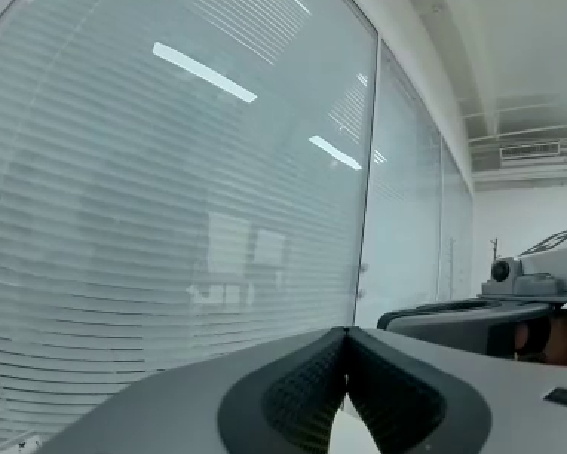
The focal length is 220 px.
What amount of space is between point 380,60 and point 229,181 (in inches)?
40.14

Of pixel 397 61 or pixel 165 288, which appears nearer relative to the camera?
pixel 165 288

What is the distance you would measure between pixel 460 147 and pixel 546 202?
1294 millimetres

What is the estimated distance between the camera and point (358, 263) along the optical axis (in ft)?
2.423

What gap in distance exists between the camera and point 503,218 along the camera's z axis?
1.840 meters

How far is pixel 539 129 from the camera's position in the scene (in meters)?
1.467

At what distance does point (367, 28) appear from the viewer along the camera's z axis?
0.829 m

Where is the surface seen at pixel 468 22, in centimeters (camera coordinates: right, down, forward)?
(151.4, -187.4, 109.8)

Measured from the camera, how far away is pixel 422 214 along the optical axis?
1098 millimetres

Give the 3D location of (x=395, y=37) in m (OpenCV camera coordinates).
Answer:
(0.606, -1.160, 0.978)

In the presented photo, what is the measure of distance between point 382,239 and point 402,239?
203 millimetres

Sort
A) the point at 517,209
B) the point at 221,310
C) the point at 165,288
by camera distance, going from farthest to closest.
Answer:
the point at 517,209 → the point at 221,310 → the point at 165,288

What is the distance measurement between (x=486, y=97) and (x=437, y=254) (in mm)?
2204

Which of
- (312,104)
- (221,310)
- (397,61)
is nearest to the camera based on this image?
(221,310)

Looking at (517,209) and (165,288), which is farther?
(517,209)

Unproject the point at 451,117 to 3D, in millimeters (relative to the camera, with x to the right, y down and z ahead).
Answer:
(1664, -1141, 1708)

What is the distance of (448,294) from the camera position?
4.587ft

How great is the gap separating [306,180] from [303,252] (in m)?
0.201

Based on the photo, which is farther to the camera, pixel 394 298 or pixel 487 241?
pixel 487 241

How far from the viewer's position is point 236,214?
0.502m

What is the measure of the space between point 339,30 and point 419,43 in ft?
3.968

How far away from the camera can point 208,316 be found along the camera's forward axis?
46.3cm

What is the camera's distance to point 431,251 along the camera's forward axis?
1.160 m
